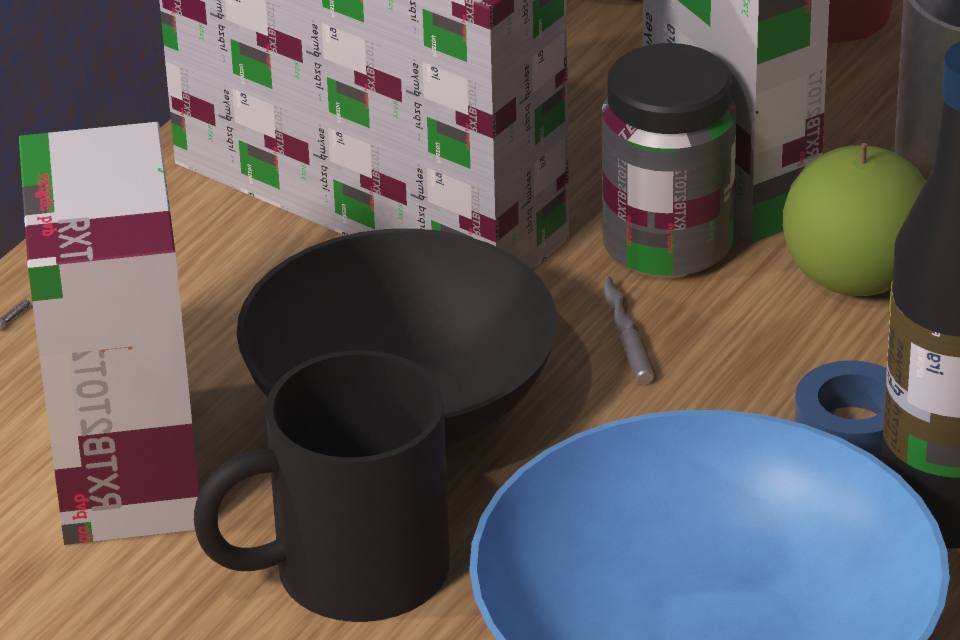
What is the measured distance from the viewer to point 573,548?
145.3cm

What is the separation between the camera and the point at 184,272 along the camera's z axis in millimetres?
1639

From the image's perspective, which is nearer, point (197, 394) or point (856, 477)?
point (856, 477)

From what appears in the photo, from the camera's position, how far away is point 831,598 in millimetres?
1436

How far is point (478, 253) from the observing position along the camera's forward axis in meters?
1.577

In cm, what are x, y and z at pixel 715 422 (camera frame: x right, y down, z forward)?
(10.1, 4.4, 147.4)

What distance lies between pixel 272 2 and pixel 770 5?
0.764 ft

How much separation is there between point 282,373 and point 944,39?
347 mm

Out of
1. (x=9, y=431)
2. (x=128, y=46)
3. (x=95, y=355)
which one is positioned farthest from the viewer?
(x=128, y=46)

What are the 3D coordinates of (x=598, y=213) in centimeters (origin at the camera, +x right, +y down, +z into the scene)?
(5.8, -5.2, 166.9)

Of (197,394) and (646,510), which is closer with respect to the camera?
(646,510)

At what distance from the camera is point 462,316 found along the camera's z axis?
1582 mm

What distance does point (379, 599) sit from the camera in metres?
1.435

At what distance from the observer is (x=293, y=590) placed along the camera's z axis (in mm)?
1450

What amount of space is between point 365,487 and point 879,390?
0.266 metres

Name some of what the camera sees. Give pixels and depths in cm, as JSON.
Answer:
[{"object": "jar", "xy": [668, 160], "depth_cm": 157.8}, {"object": "box", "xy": [109, 331], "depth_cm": 141.8}]

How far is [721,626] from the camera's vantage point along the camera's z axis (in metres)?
1.428

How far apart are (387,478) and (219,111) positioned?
13.01 inches
